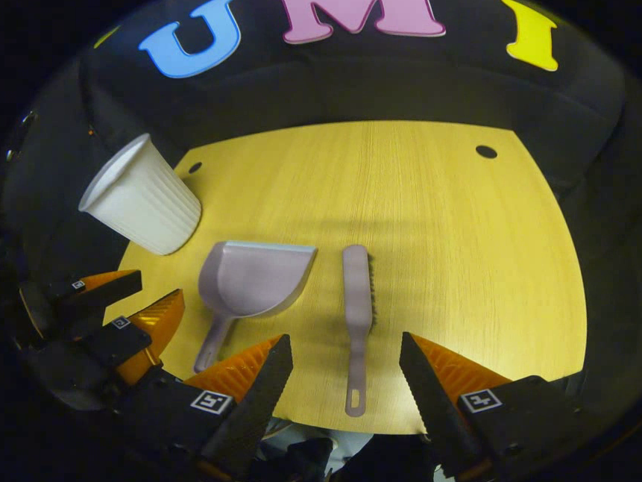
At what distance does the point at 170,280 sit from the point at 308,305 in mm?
309

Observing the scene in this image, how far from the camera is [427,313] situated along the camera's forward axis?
292mm

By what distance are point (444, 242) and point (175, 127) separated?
87.6 cm

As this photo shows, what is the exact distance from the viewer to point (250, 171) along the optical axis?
21.88 inches

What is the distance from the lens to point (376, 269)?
347mm

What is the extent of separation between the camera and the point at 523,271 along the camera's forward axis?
0.274 m

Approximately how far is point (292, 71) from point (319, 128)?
0.204m

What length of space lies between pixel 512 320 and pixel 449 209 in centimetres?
23.8

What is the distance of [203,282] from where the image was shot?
366mm

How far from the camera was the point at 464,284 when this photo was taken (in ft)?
0.985

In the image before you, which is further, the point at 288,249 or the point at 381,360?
the point at 288,249

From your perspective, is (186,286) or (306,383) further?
(186,286)

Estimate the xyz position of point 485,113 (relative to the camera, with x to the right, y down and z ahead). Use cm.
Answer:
(41.7, -38.7, 42.6)

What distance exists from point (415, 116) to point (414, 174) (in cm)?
25.7

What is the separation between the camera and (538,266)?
0.876 ft

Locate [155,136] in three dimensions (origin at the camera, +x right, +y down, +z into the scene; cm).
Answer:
(-62.2, -43.8, 64.2)

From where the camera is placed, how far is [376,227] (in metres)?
0.388

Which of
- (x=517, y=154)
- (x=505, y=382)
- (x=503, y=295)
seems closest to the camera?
(x=505, y=382)

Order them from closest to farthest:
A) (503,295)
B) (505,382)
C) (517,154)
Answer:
(505,382) → (503,295) → (517,154)

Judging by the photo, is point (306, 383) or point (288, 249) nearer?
point (306, 383)

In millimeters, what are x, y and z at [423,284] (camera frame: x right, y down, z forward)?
(147, 72, 318)

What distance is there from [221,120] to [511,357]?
928 millimetres

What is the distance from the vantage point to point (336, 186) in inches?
17.96
